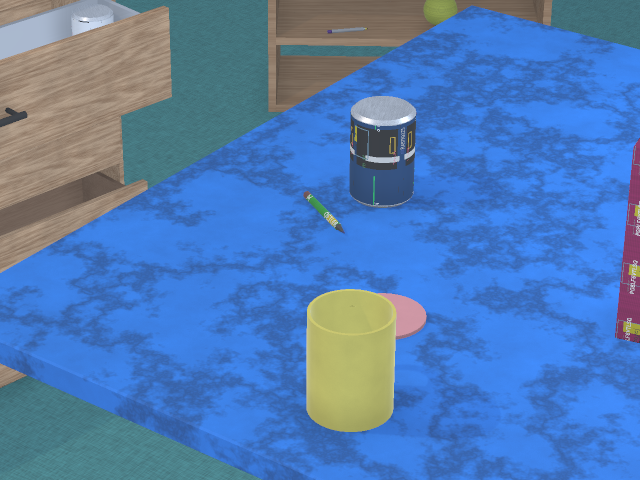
<question>What's the range from the camera to the mug at column 350, row 361 (centimetres)? Digits only.</question>
<answer>172</answer>
<question>What distance separates the can at column 382, row 151 from the camera (centimetres)? Digits only.</question>
<answer>211</answer>
<question>When you look at this photo, can you tell me which of the two, the surface at column 228, row 138 or the surface at column 353, row 174, is positioned farther away from the camera that took it?</question>
<answer>surface at column 228, row 138</answer>
<question>Give me the depth of the pen at column 323, row 211. In centimetres, please. Digits only.</question>
<answer>212</answer>
<question>Given the surface at column 393, row 71 and the surface at column 385, row 103, return the one farther from the camera.</question>
<answer>surface at column 393, row 71</answer>
<question>How far back from the lens is the surface at column 393, row 160 (centimetres)? Digits only.</question>
<answer>212</answer>
<question>Does the surface at column 181, row 231 sit beyond the 100 cm mark from the camera? Answer yes or no.</question>
<answer>yes</answer>
